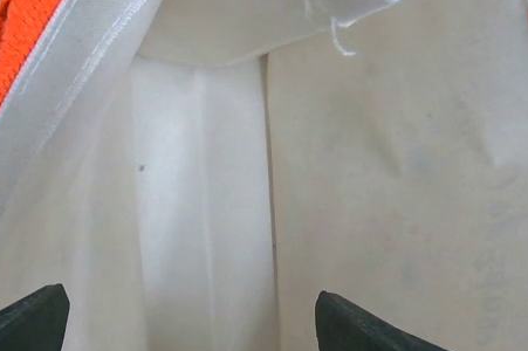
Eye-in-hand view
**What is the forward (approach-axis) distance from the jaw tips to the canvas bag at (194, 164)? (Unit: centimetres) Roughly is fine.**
20 centimetres

